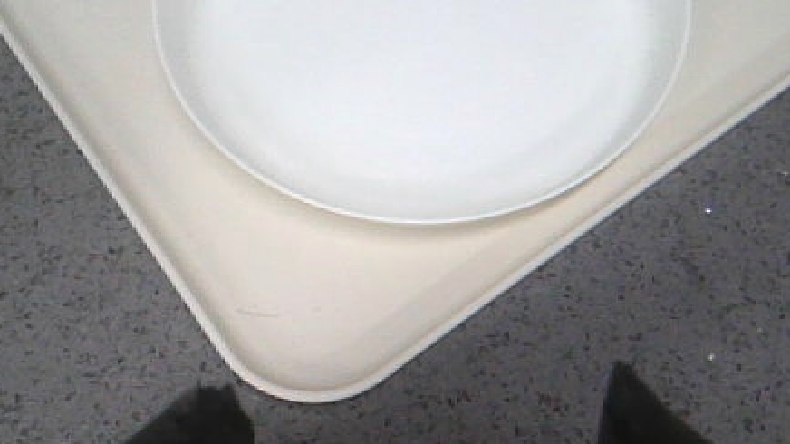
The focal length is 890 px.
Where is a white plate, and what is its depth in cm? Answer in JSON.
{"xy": [412, 37], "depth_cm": 32.2}
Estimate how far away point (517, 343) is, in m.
0.28
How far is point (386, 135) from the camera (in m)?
0.30
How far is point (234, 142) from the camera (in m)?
0.30
